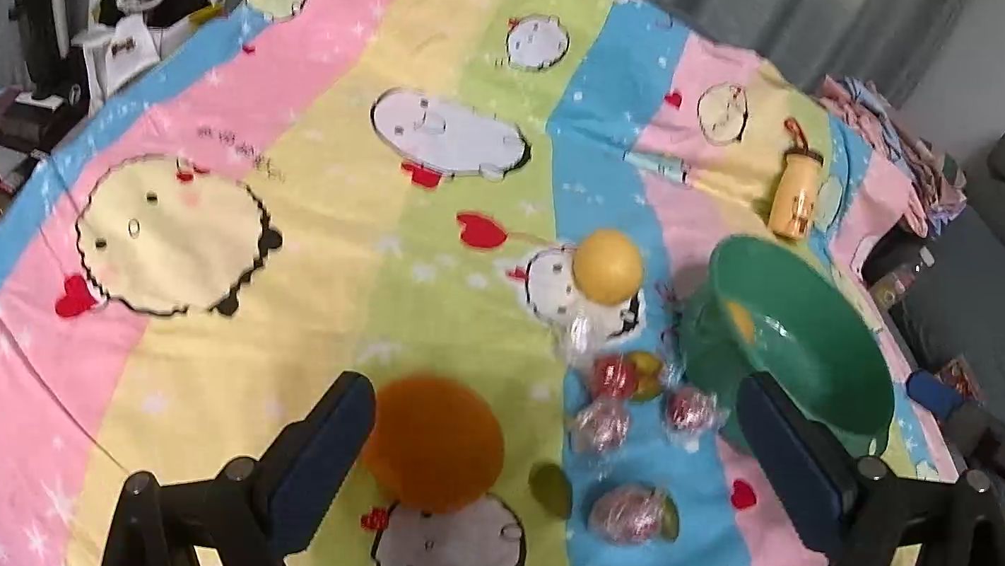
To move the green bowl near (801, 333) farther from the frame's centre, would a right or left pan of the camera help?

left

Would cropping away the left half of the photo leave the part of the green bowl near (801, 333) in it?

yes

